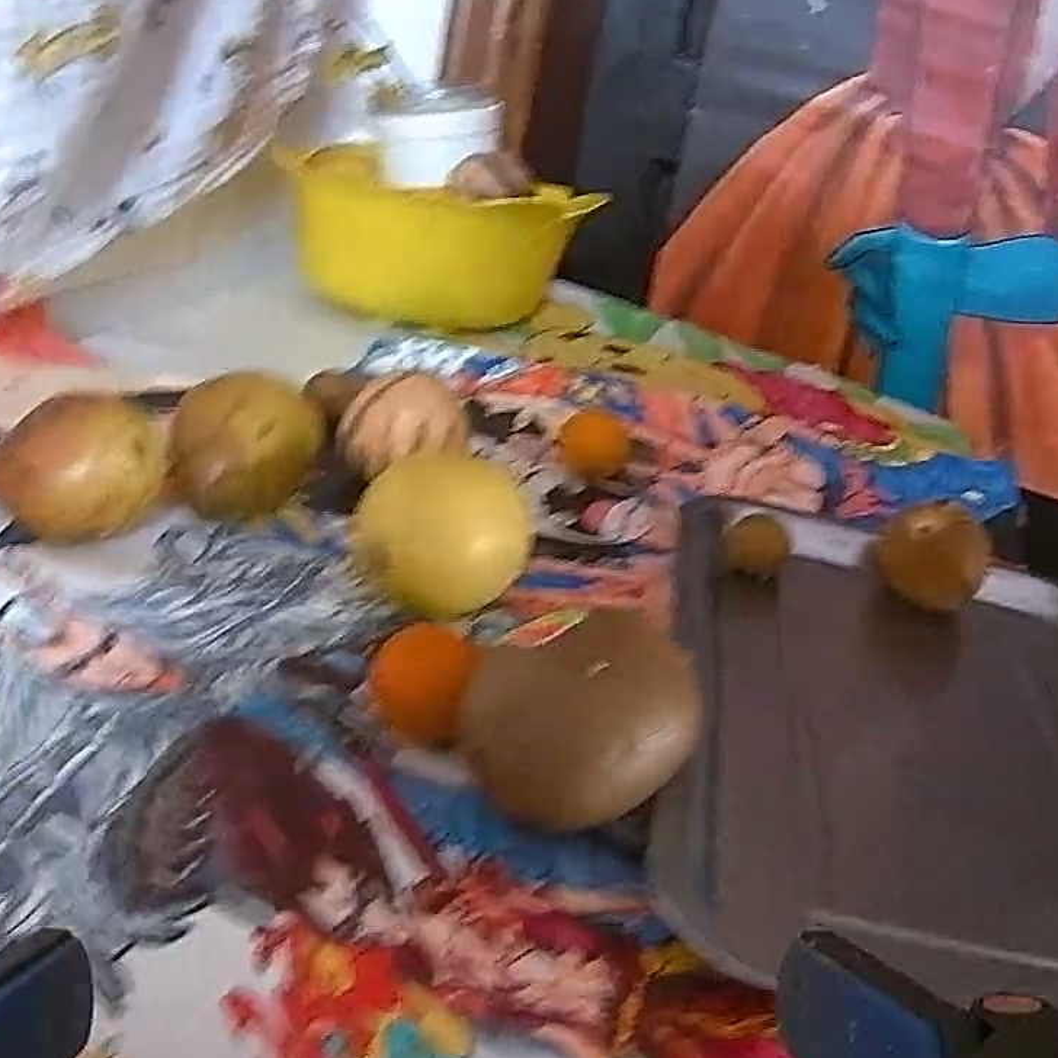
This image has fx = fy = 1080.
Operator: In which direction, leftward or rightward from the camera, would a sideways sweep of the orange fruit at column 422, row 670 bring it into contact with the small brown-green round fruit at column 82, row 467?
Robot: Leftward
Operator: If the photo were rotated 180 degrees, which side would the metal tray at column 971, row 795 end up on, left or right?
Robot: Left
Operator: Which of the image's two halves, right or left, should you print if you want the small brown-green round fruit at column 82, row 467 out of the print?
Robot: Right
